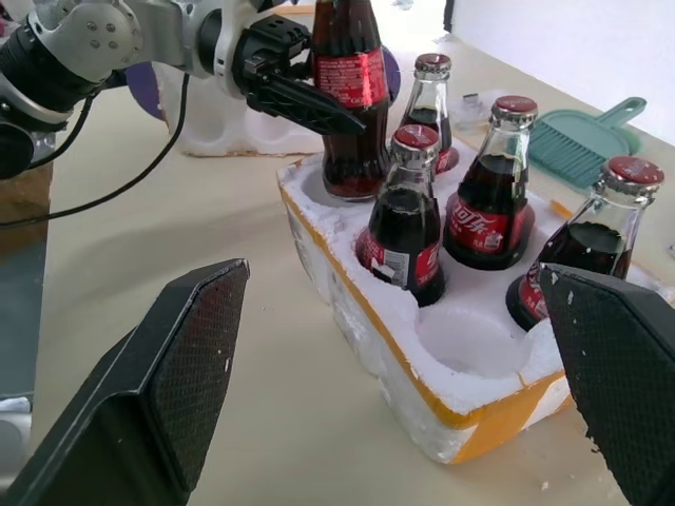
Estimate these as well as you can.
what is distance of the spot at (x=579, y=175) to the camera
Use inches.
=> 20.2
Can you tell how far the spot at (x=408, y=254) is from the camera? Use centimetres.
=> 26.8
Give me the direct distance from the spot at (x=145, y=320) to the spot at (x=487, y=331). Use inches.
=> 9.8
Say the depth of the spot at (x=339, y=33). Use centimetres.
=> 25.5
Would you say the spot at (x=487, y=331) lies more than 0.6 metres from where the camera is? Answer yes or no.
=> no
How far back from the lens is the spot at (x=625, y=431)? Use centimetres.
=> 7.0
